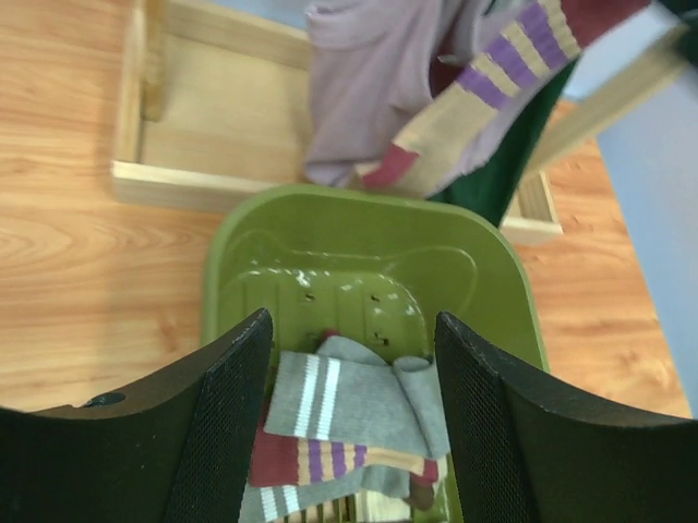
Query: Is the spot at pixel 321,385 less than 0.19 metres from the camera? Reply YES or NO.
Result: NO.
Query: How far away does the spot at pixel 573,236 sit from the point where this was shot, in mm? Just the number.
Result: 701
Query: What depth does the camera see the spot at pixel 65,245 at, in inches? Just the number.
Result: 15.0
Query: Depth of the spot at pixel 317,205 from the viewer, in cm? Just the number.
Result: 32.8
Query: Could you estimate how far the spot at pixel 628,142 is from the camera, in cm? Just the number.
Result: 83.4
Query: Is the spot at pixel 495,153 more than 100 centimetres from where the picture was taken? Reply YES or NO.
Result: NO.
